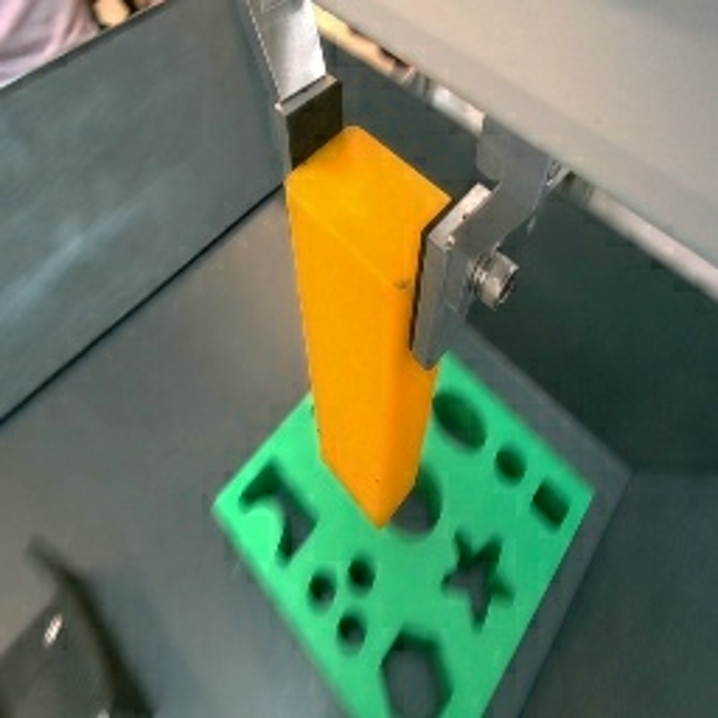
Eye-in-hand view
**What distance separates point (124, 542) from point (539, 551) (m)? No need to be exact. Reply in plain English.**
The real-world distance between point (124, 542) and point (539, 551) is approximately 0.37 m.

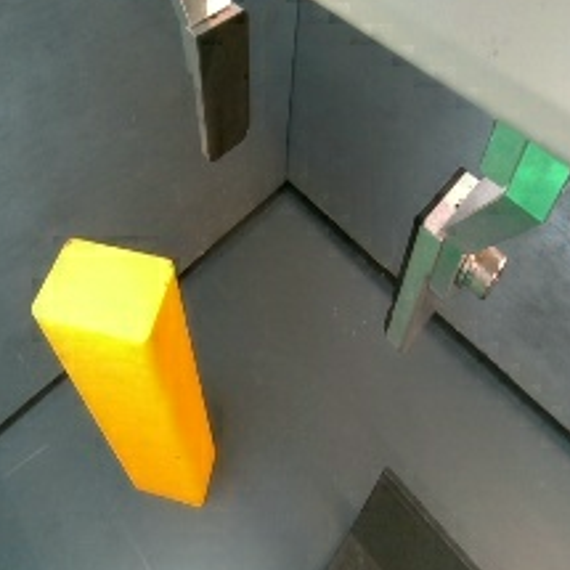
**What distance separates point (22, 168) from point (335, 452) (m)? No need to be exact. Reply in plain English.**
The real-world distance between point (22, 168) and point (335, 452) is approximately 0.27 m.

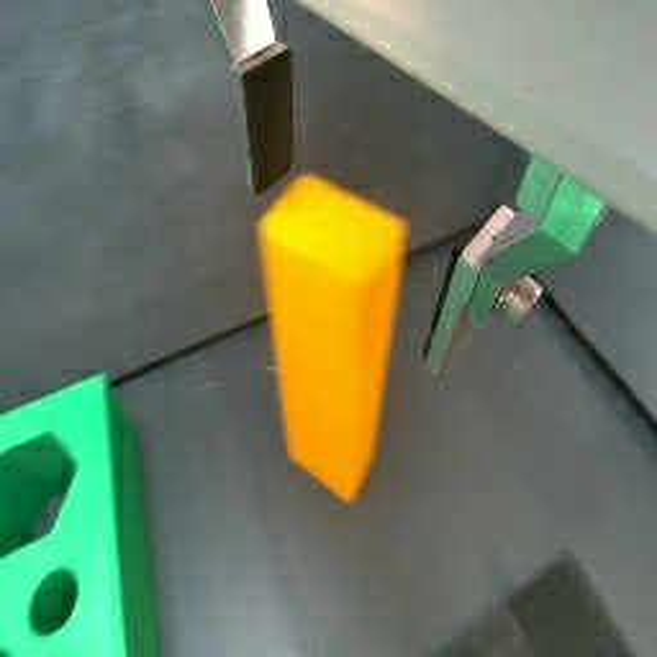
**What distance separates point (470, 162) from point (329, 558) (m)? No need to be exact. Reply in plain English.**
The real-world distance between point (470, 162) and point (329, 558) is approximately 0.28 m.

